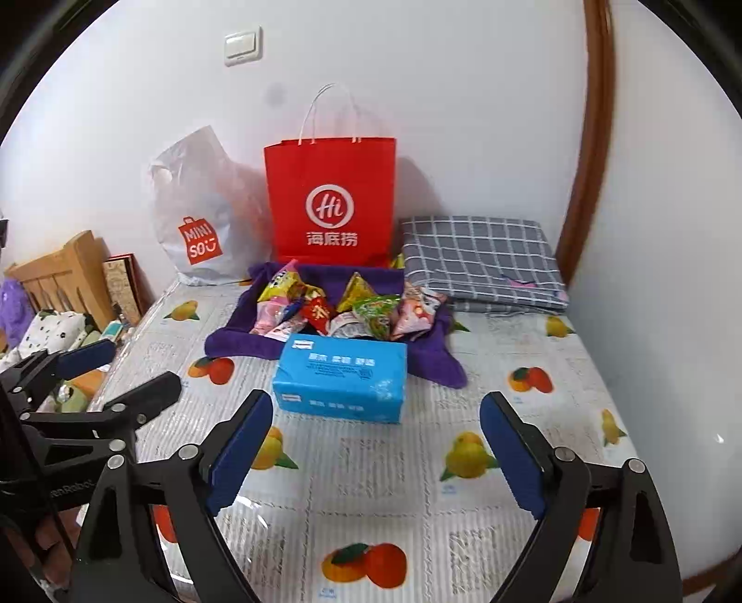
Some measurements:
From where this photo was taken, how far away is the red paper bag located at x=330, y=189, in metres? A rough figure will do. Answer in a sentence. The estimated depth of the red paper bag located at x=330, y=189 from the camera is 0.45 m.
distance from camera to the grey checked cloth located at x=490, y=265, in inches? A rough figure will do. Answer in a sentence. From where the picture was taken, the grey checked cloth located at x=490, y=265 is about 21 in away.
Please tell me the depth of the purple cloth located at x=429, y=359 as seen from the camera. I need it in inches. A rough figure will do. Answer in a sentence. Relative to the camera, the purple cloth located at x=429, y=359 sits at a depth of 15 in.
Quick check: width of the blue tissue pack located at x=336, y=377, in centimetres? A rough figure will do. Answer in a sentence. To grasp the blue tissue pack located at x=336, y=377, the gripper must open about 10 cm.
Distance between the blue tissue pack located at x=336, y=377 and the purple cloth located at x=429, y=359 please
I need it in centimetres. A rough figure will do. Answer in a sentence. distance from the blue tissue pack located at x=336, y=377 to the purple cloth located at x=429, y=359 is roughly 13 cm
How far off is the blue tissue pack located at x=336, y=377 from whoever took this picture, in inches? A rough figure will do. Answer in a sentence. The camera sees the blue tissue pack located at x=336, y=377 at a depth of 12 in.
